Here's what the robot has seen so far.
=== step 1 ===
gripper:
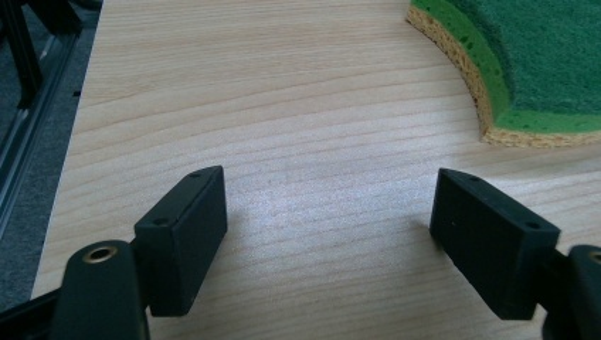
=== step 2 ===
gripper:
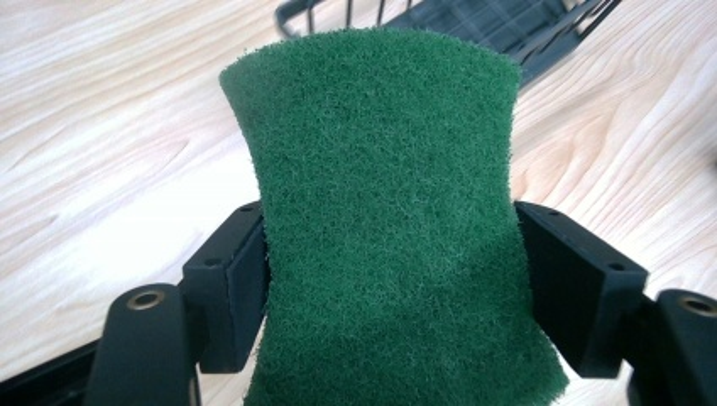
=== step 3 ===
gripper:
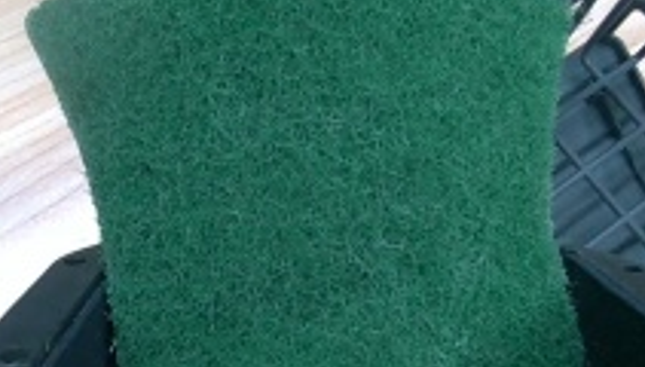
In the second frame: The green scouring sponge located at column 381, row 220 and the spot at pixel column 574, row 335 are 4.4 cm apart.
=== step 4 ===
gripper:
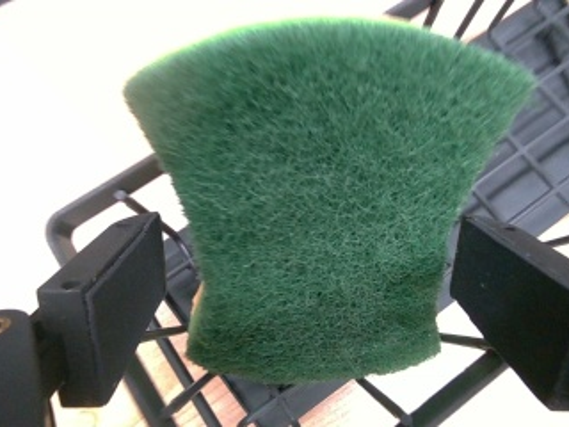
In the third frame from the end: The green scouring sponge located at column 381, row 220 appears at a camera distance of 7.1 cm.
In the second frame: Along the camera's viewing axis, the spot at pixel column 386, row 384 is 7.0 cm out.
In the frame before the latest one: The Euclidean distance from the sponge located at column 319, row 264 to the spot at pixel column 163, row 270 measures 1.7 cm.
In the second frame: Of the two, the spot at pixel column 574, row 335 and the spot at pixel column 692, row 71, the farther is the spot at pixel column 692, row 71.
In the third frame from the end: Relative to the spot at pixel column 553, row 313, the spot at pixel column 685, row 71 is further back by 24.4 cm.
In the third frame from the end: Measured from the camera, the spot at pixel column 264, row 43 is 28.8 cm away.
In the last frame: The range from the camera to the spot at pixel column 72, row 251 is 9.5 cm.
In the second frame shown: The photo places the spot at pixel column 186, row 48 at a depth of 28.1 cm.
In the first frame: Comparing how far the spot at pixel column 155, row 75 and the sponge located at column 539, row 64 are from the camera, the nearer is the sponge located at column 539, row 64.
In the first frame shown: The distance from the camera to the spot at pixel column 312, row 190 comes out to 11.3 cm.
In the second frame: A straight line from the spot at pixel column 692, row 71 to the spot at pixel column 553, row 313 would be 37.8 cm long.
